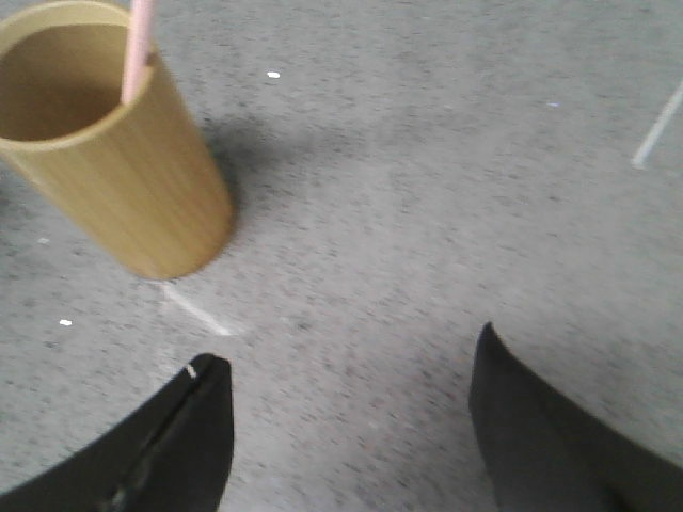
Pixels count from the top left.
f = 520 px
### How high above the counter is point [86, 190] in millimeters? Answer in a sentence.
It's 102 mm up.

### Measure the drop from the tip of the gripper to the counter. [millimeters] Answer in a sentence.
I'd estimate 168 mm.

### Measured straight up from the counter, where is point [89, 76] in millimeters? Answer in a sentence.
It's 98 mm up.

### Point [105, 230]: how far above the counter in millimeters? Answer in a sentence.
Its height is 67 mm.

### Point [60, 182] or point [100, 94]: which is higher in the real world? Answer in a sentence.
Point [60, 182] is higher.

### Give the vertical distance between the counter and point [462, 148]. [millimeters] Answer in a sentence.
Its height is 0 mm.

